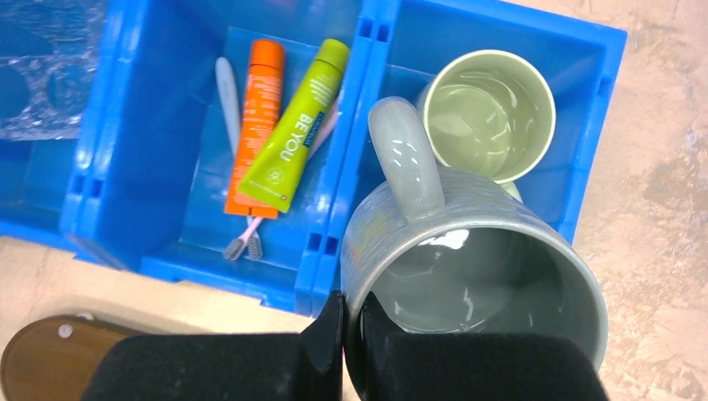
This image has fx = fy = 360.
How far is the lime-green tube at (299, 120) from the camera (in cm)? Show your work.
Actual size ≈ 14.8 cm
Edges: (262, 201), (337, 41)
Size in the image = √((337 − 262)² + (201 − 41)²) = 177 px
Depth = focal length × actual size ÷ size in the image = 360 × 14.8 ÷ 177 = 30.1 cm
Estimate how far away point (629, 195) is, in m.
0.333
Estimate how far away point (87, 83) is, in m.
0.253
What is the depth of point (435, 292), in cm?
18.3
